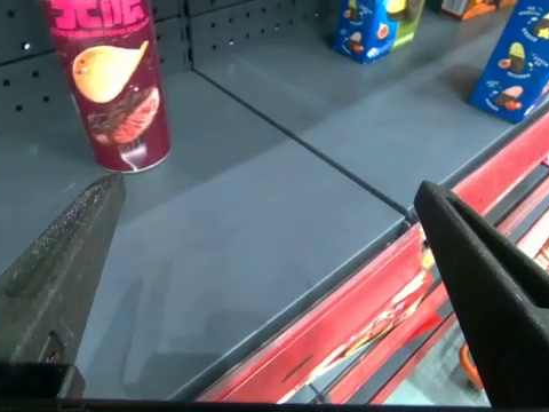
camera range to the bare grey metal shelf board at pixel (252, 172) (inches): 10.1
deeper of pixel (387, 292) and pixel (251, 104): pixel (251, 104)
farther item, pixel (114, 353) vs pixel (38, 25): pixel (38, 25)
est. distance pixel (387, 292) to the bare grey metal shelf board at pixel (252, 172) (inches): 4.6
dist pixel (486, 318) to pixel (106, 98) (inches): 8.3
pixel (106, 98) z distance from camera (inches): 8.4
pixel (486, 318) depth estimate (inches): 3.6
